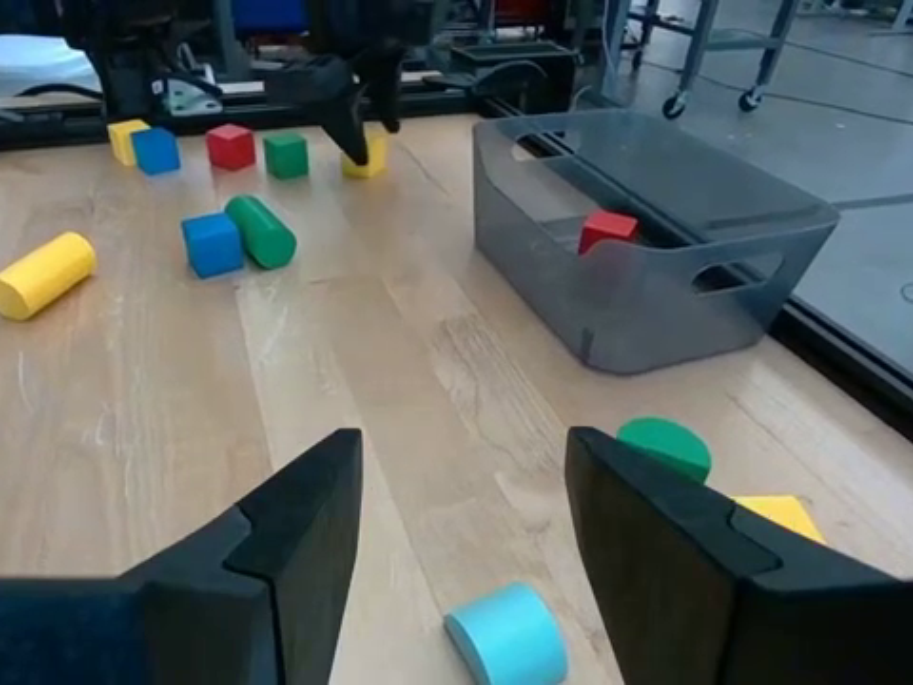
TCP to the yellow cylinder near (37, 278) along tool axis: 25.4 centimetres
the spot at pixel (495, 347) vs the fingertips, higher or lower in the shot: higher
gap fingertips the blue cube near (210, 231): 33.1 centimetres
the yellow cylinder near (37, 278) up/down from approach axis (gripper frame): down 3.3 centimetres
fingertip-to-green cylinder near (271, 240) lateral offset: left 10.0 centimetres
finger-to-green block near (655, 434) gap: 18.0 centimetres
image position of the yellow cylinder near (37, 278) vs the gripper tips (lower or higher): higher
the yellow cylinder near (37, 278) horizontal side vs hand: left
